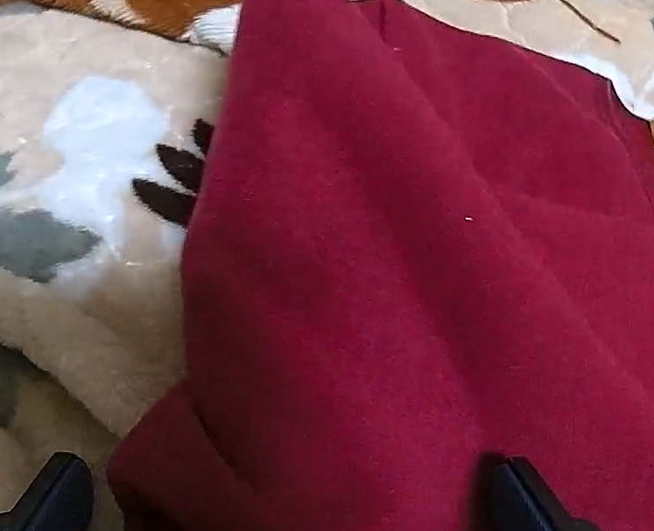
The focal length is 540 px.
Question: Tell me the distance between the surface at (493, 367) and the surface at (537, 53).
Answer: 14.8 cm.

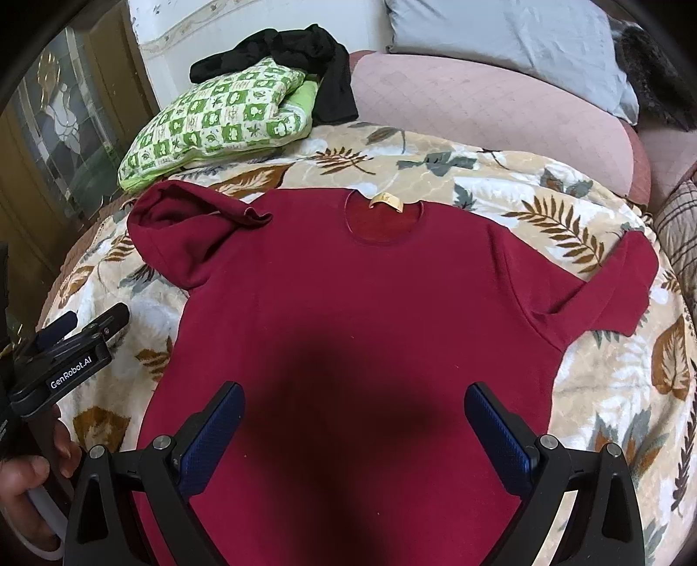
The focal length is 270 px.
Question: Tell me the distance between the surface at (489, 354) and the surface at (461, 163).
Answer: 38.4 cm.

